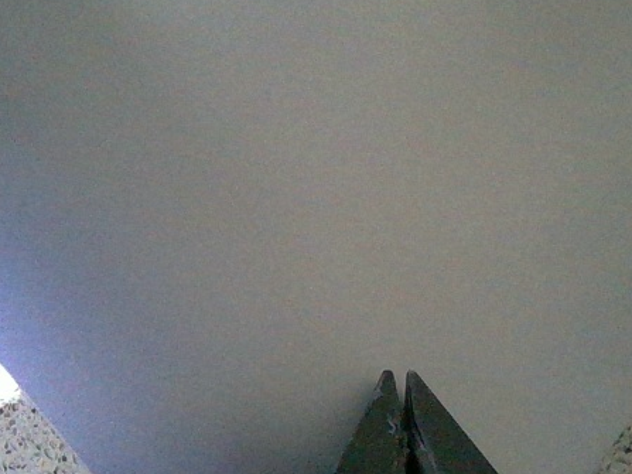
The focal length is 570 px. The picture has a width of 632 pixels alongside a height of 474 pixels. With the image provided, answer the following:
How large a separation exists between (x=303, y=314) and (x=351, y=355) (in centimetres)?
1.3

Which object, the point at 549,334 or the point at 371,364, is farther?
the point at 549,334

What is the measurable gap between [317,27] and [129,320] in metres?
0.08

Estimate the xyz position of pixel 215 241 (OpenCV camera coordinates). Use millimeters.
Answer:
(-21, 1, 120)

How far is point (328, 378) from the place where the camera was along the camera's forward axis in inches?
4.37

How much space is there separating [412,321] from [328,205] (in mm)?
30

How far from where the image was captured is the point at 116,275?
0.13 m

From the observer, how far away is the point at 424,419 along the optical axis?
0.272 feet

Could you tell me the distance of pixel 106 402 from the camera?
14.6 centimetres

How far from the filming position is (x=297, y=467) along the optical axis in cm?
11.1

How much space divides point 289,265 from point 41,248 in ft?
0.23

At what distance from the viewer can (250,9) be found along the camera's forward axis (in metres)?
0.14

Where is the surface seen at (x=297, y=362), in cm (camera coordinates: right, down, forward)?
(-0.4, 2.5, 11.2)

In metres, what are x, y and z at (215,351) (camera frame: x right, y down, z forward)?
(-0.021, 0.024, 0.118)

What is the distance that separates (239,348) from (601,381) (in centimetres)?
9.9

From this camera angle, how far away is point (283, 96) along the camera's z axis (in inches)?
5.14

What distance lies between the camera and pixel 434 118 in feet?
0.43

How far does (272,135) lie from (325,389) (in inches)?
2.23

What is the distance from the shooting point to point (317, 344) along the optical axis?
11.3 cm

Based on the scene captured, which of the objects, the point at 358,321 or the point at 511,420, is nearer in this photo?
the point at 358,321
